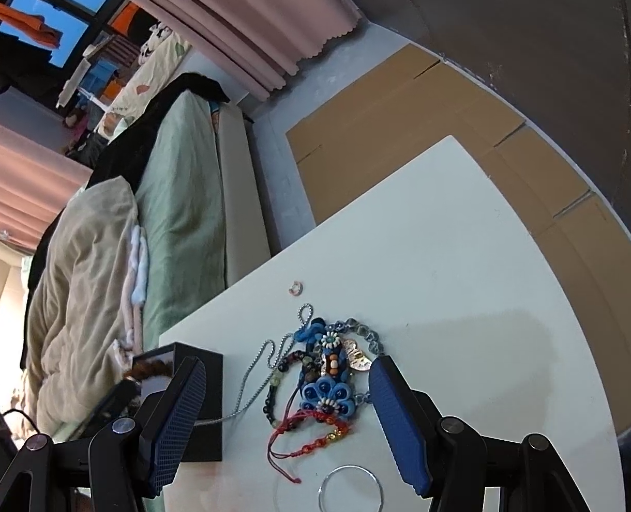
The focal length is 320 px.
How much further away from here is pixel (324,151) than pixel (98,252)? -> 497 mm
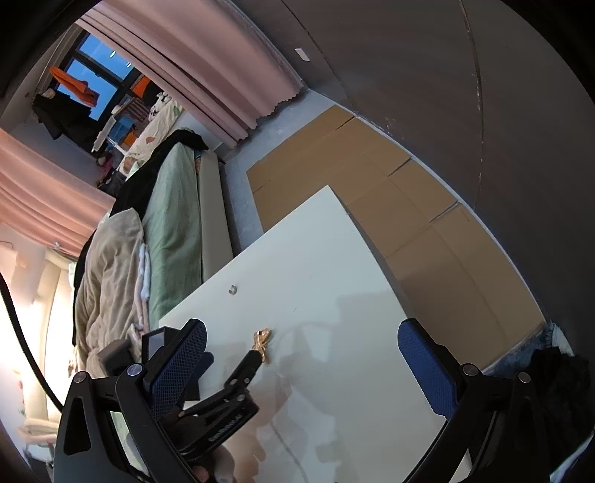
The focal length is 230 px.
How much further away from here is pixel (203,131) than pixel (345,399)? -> 1165 mm
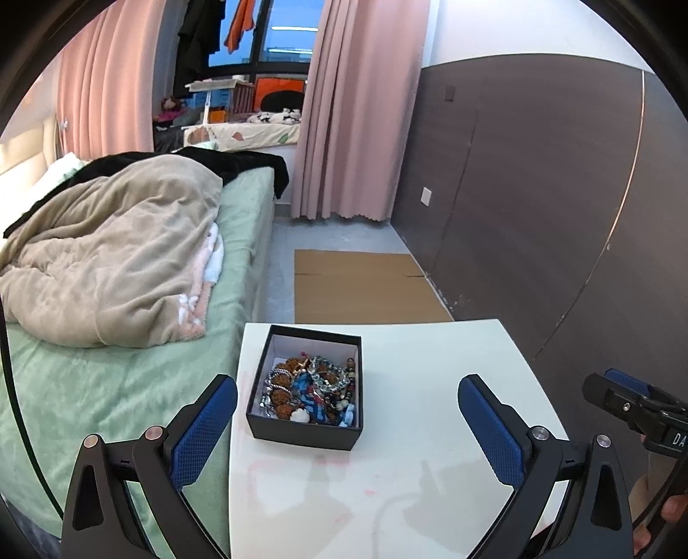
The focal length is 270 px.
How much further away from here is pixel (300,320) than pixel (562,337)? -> 450 mm
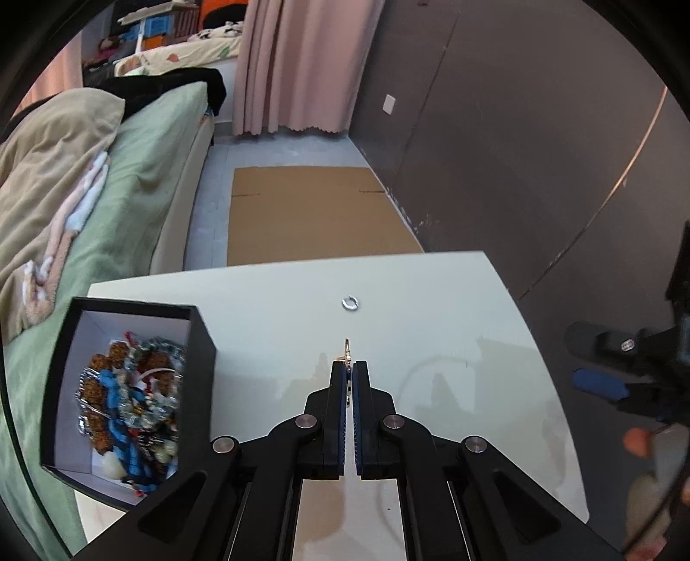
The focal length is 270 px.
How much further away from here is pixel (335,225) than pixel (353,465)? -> 790 mm
